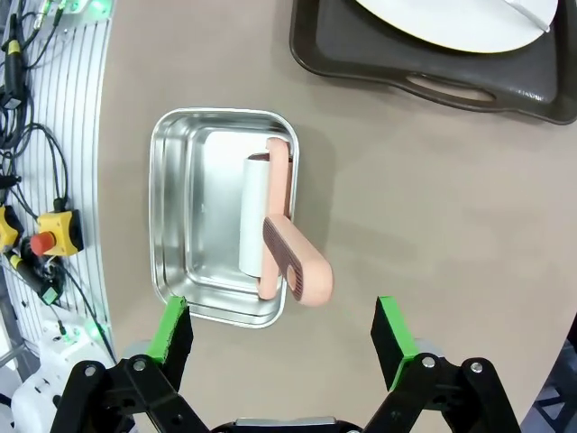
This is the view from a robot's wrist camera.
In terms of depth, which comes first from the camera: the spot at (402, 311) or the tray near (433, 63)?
the tray near (433, 63)
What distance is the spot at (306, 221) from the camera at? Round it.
about 31 centimetres
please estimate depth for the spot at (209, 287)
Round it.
about 33 centimetres
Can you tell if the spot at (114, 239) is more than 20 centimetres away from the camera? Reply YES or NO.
YES
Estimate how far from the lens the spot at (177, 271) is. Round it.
about 32 centimetres
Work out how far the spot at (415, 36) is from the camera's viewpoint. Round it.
about 23 centimetres
